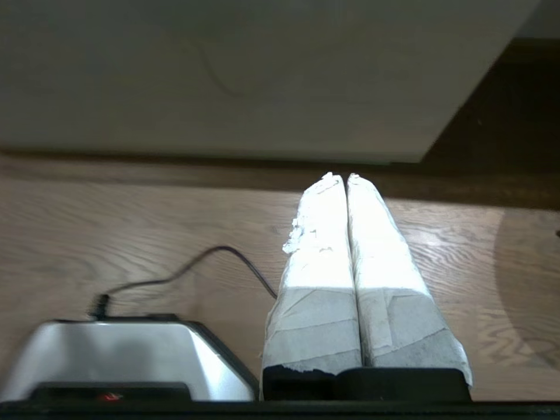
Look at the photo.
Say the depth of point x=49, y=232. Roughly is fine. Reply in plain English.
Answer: Point x=49, y=232 sits 96 cm from the camera.
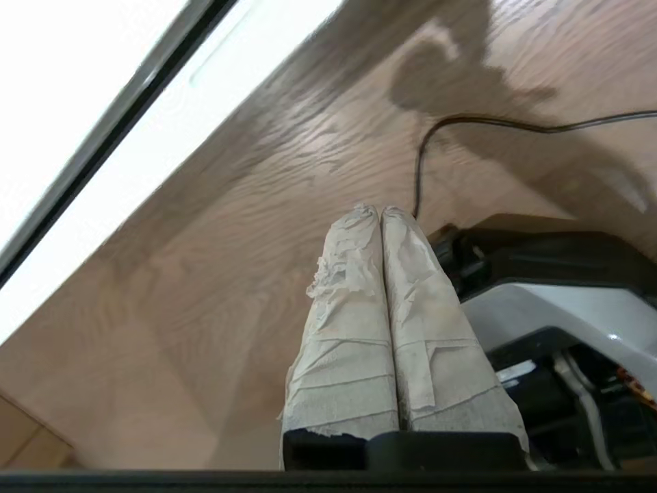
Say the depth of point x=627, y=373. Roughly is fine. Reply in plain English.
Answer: Point x=627, y=373 sits 60 cm from the camera.
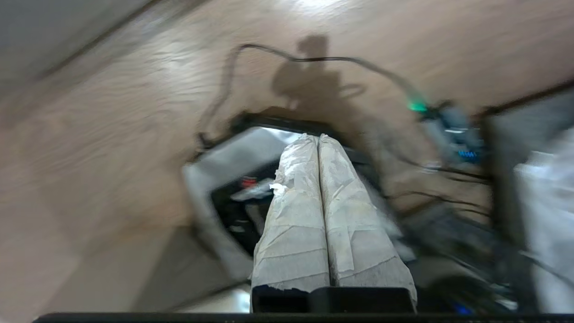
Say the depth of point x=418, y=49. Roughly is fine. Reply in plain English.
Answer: Point x=418, y=49 sits 81 cm from the camera.
